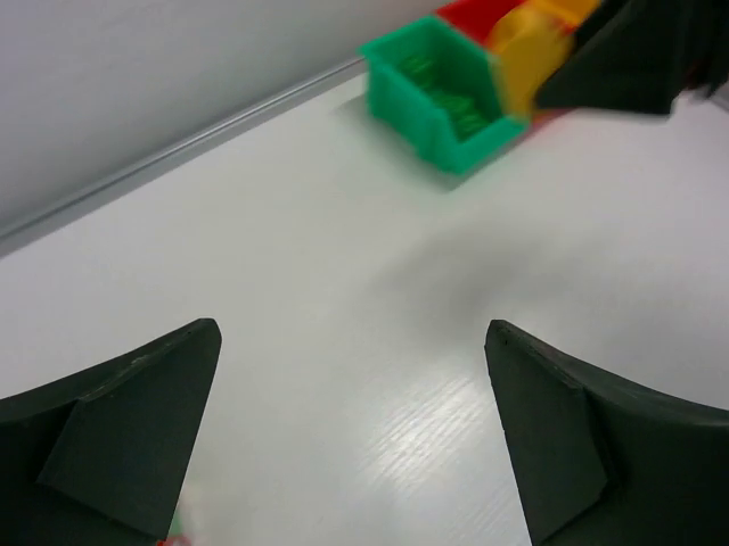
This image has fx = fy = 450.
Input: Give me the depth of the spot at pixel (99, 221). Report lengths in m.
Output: 0.469 m
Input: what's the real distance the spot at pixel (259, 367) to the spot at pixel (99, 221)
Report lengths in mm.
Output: 245 mm
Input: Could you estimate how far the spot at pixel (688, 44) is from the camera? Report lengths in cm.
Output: 23.8 cm
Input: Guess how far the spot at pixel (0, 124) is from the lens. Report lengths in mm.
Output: 414 mm
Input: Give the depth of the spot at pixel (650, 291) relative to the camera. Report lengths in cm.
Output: 44.7 cm
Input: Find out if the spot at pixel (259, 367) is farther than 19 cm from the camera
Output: yes
